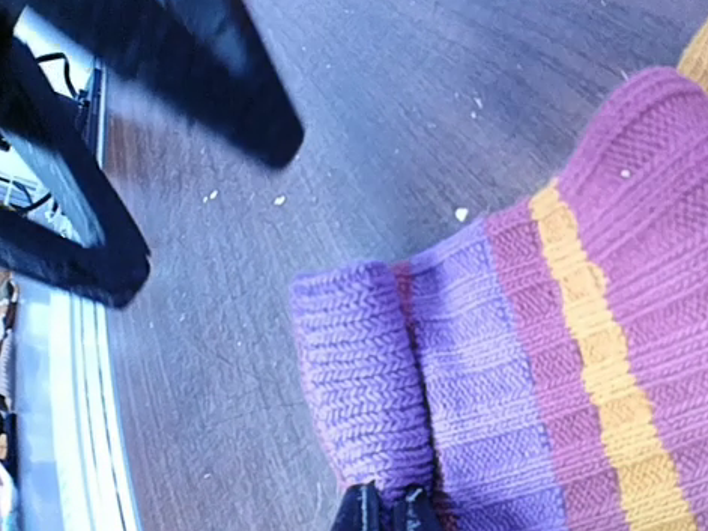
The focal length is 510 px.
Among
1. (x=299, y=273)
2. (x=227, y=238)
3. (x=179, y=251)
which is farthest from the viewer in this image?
(x=179, y=251)

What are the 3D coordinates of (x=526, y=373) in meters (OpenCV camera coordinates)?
(0.029, 0.019, 0.083)

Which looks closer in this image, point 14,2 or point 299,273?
point 14,2

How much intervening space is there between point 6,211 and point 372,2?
0.413ft

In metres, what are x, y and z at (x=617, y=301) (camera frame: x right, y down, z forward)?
(0.041, 0.006, 0.072)

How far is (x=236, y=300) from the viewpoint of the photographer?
0.170 metres

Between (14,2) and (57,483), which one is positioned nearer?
(14,2)

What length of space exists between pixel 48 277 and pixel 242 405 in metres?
0.082

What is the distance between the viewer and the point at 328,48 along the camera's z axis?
16.4cm

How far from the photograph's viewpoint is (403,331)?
9.6cm

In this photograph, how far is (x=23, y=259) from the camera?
8.5cm

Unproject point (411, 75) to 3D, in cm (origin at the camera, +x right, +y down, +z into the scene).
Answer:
(1.5, -5.1, 13.0)

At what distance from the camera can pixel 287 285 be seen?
0.492 ft

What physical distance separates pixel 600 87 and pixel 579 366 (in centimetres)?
5.5

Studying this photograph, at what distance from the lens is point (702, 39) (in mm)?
66

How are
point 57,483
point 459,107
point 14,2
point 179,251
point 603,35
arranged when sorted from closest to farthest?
point 14,2
point 603,35
point 459,107
point 179,251
point 57,483

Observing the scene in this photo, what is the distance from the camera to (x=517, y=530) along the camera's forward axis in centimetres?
7.7

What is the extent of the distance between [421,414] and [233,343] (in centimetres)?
9.0

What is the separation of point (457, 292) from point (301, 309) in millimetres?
31

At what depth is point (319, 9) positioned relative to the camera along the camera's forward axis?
176 mm

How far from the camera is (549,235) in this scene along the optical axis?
0.283 ft

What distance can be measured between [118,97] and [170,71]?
0.401m

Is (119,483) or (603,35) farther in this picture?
(119,483)
